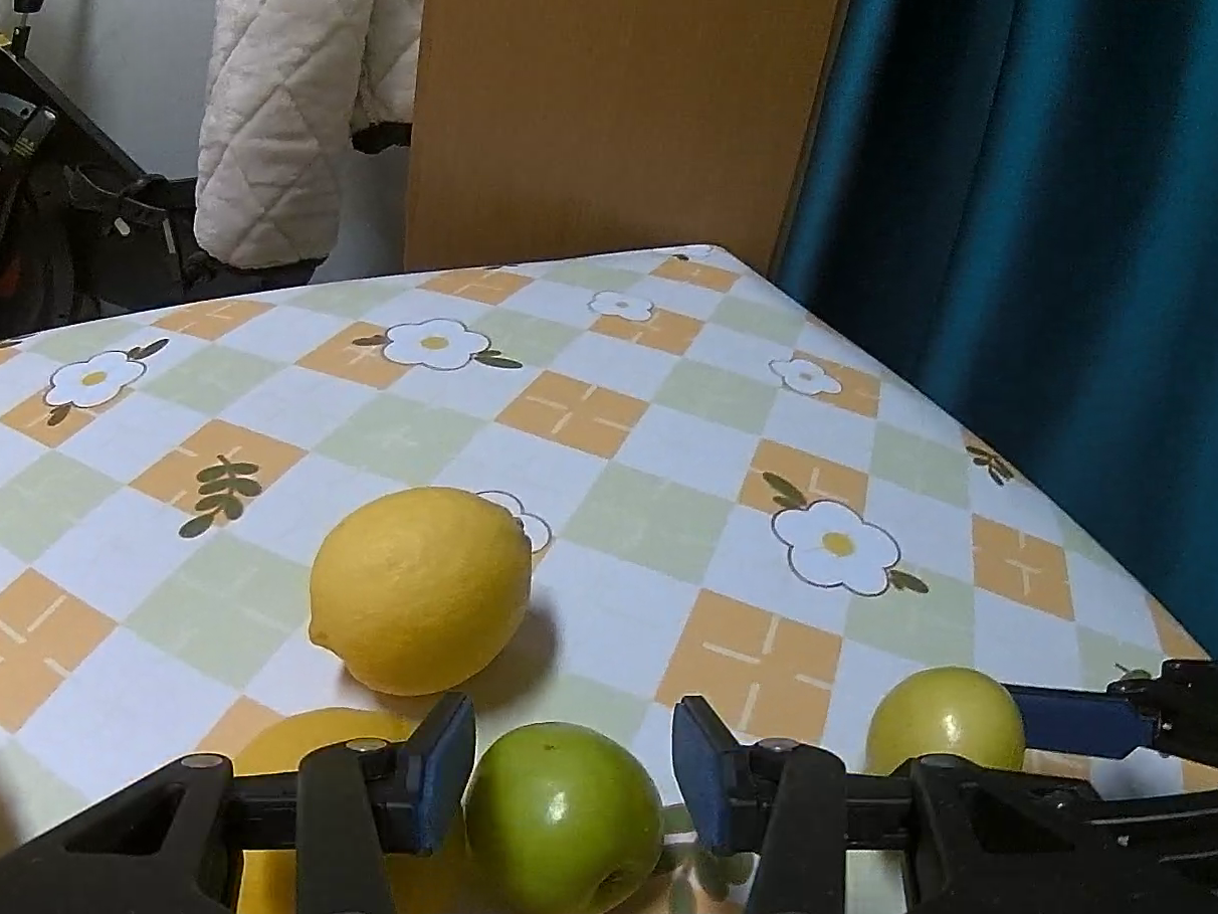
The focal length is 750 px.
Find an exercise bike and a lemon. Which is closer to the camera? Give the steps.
Exercise bike: at (24, 218), depth ≈ 84.0 cm
Lemon: at (421, 581), depth ≈ 18.9 cm
Compare the depths: 18.9 < 84.0
Closer: lemon
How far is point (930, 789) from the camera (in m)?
0.087
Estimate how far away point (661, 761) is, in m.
0.212
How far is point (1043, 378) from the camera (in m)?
0.432
